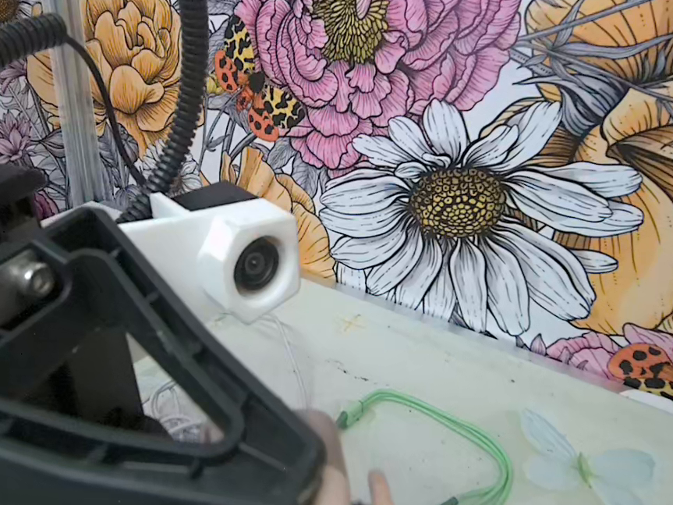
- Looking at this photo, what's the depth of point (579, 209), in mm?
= 553
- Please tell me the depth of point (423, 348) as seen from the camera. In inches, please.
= 23.0
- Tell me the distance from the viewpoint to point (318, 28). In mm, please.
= 617
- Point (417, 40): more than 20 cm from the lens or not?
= yes
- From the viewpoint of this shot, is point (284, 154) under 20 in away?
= no
